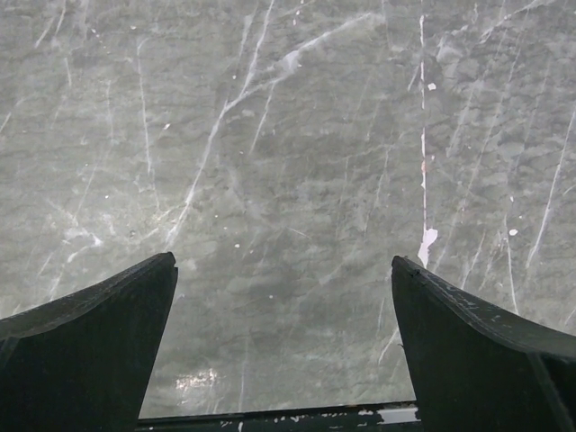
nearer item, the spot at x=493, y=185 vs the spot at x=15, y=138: the spot at x=15, y=138
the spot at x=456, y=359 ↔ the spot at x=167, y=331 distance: 0.223 meters
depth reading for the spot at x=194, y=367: 0.270 meters
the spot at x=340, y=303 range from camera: 0.292 meters
